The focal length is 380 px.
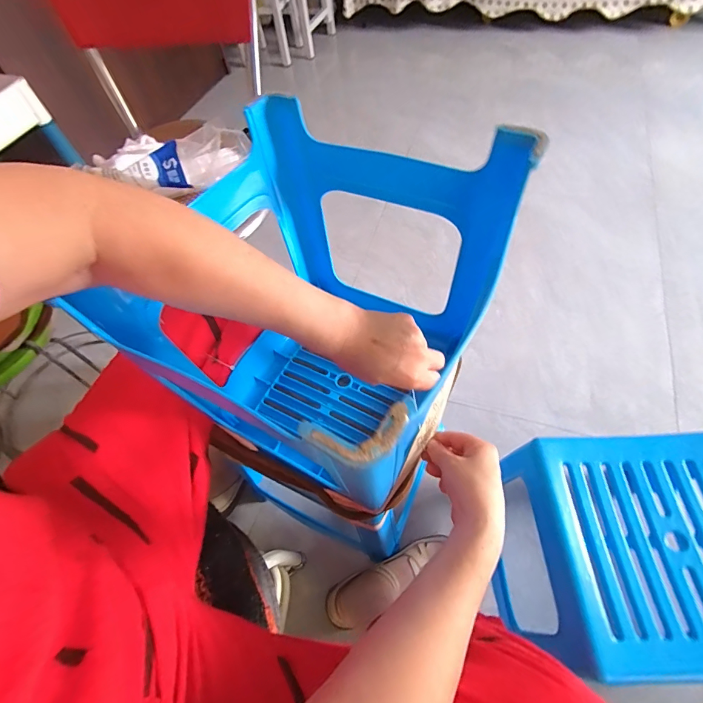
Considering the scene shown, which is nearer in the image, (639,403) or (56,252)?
(56,252)

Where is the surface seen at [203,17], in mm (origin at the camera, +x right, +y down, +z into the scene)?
(-249, -565, 645)

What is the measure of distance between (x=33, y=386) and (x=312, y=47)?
195.3cm

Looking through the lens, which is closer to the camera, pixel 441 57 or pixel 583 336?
pixel 583 336

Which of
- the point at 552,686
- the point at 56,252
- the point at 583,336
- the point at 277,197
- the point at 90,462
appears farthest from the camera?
the point at 583,336

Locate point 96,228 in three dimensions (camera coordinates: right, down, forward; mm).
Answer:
(-168, -81, 252)

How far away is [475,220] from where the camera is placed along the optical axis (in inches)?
16.08

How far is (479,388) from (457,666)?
26.89 inches

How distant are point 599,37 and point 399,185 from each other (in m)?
2.138

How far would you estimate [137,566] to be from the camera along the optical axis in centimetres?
35.2

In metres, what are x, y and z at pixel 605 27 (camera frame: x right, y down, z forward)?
(1.184, -1.513, 1.781)

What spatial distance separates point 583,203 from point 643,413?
679 millimetres

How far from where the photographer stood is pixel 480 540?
1.062 feet

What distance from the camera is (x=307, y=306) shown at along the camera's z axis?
343 millimetres

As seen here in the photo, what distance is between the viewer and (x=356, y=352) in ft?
1.185

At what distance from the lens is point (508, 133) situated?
0.339m

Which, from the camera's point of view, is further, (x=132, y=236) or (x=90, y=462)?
(x=90, y=462)

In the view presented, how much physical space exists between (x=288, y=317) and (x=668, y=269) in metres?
1.165

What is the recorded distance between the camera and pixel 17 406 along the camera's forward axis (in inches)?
40.78

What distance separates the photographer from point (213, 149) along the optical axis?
64.7 cm

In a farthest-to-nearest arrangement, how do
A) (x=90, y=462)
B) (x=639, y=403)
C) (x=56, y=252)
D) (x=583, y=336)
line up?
(x=583, y=336)
(x=639, y=403)
(x=90, y=462)
(x=56, y=252)

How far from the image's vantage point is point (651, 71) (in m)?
1.666

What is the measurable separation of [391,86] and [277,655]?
2.318 meters
